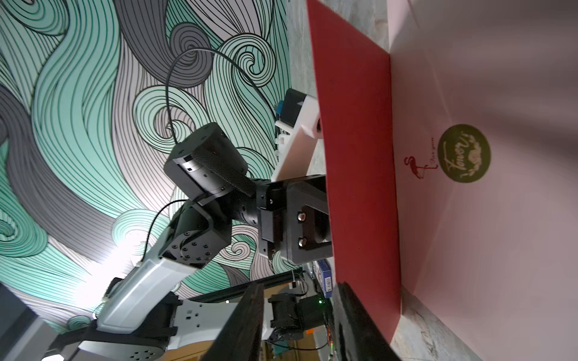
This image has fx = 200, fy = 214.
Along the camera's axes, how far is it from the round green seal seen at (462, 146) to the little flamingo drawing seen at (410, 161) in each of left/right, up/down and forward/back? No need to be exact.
Left 0.00 m, down 0.00 m, forward 0.04 m

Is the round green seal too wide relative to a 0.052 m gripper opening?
No

